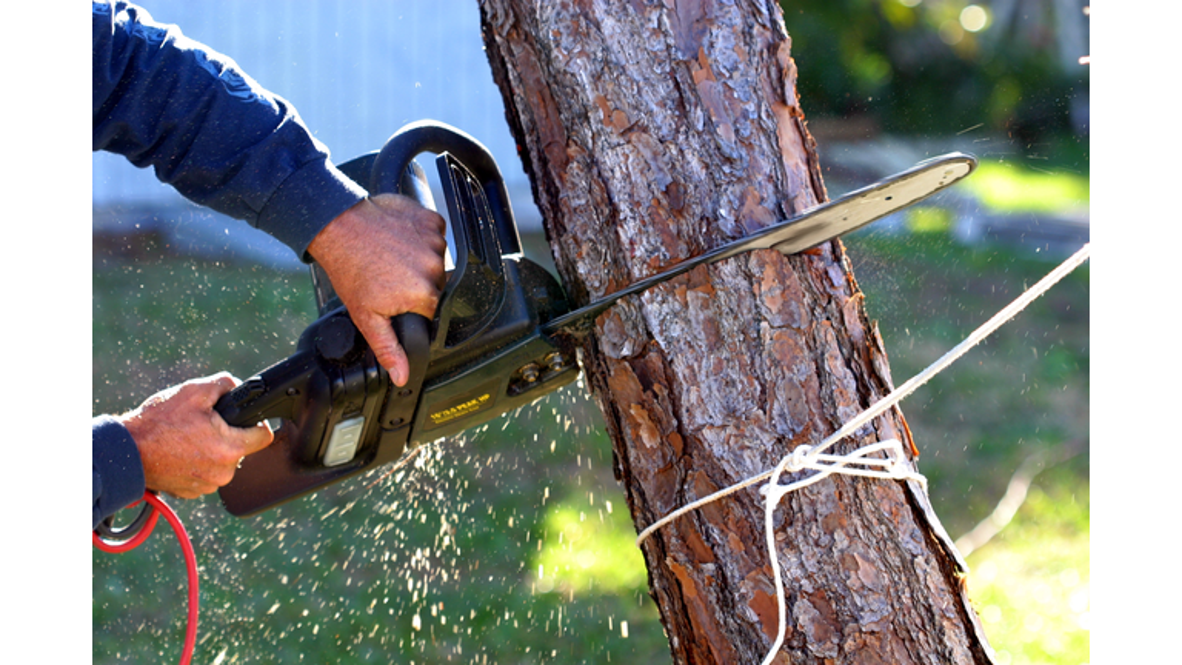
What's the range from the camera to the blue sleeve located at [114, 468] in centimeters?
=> 103.8 centimeters.
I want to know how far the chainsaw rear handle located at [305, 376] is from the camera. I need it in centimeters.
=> 105.0 centimeters.
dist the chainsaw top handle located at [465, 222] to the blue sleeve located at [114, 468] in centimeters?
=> 37.5 centimeters.
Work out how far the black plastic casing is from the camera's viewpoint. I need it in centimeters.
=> 100.4 centimeters.
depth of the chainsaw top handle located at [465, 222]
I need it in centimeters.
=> 98.8 centimeters.
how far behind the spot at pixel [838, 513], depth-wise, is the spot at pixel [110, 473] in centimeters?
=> 13.7 centimeters.
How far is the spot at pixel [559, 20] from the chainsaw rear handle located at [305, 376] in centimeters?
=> 37.7 centimeters.
